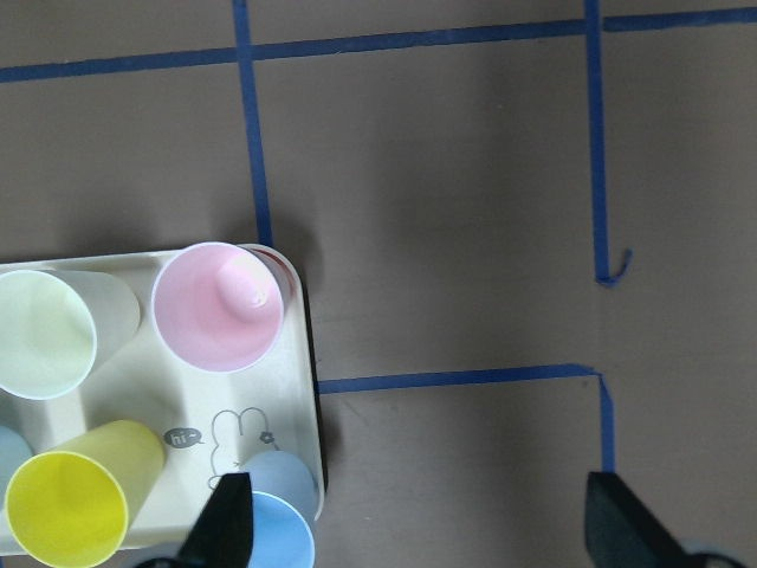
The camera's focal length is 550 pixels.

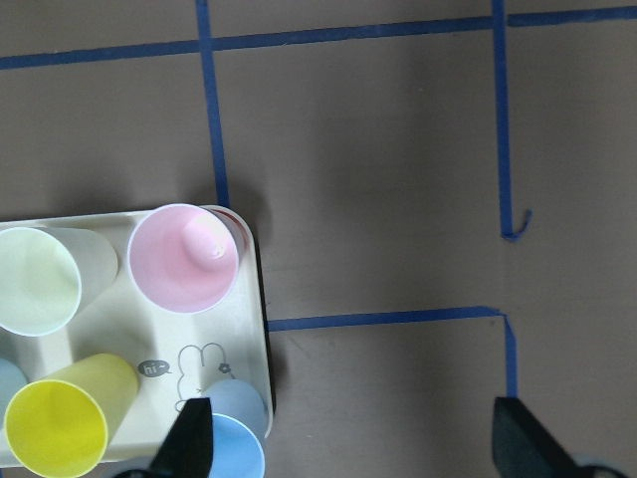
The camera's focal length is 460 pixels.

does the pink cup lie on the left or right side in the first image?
Left.
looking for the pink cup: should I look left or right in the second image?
Left.
